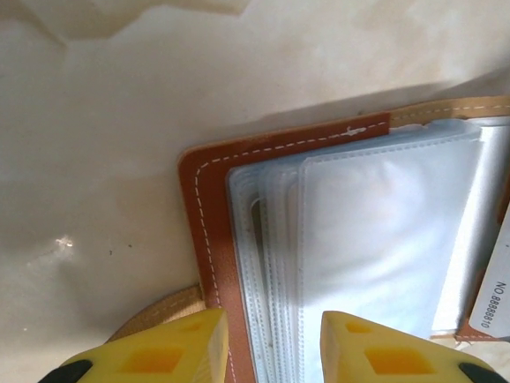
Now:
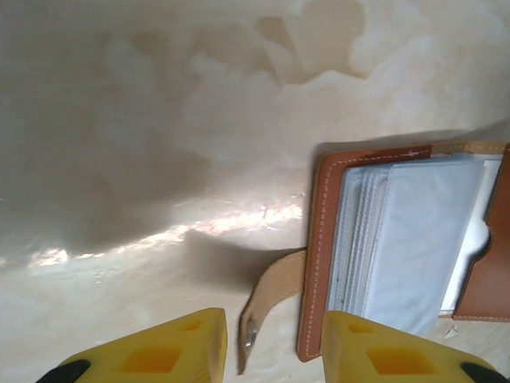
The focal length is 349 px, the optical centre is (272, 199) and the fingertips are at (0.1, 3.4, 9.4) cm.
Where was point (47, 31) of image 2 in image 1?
out of view
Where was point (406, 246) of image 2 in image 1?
[355, 270]
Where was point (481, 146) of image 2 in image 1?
[482, 106]
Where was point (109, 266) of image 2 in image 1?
out of view
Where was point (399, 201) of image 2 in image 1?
[325, 211]
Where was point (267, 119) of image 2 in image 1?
[57, 108]
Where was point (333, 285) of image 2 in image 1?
[253, 328]
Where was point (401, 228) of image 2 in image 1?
[338, 247]
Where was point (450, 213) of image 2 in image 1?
[425, 217]
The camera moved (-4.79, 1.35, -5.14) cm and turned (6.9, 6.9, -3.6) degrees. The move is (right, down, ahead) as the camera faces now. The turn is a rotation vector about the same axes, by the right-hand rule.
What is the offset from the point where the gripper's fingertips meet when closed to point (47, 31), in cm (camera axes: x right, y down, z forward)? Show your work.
Same point in image 1: out of view, so can't triangulate
Depth ≈ 8.2 cm
Right of the camera = (x - centre x) * depth / focal length = (47 - 272) * 8.2 / 349 = -5.3 cm
Down from the camera = (y - centre y) * depth / focal length = (31 - 199) * 8.2 / 349 = -3.9 cm
From the fingertips = (right, down, depth) - fingertips = (-5.3, -3.9, 8.2) - (0.1, 3.4, 9.4) = (-5.4, -7.3, -1.2) cm
Is that point where the fingertips would close? no
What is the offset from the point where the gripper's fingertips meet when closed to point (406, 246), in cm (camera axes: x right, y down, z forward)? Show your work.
Same point in image 1: (355, 270)
Lens distortion: small
Corrected for the turn = (355, 270) rotated by (-6.9, -6.9, 3.6) degrees = (308, 317)
Shift in x = 308 - 406 = -98 px
Pixels from centre = 308 - 272 = 36 px
Depth = (focal length * move right - pixels from centre * move ahead) / shift = (349 * (-4.79) - 36 * (-5.14)) / (-98) = (-1671.71 - (-185.04)) / (-98) = -1486.67 / (-98) = 15.2 cm
Right of the camera = (x - centre x) * depth / focal length = (406 - 272) * 15.2 / 349 = 5.8 cm
Down from the camera = (y - centre y) * depth / focal length = (246 - 199) * 15.2 / 349 = 2.0 cm
From the fingertips = (right, down, depth) - fingertips = (5.8, 2.0, 15.2) - (0.1, 3.4, 9.4) = (5.7, -1.4, 5.8) cm
Is that point where the fingertips would close? no
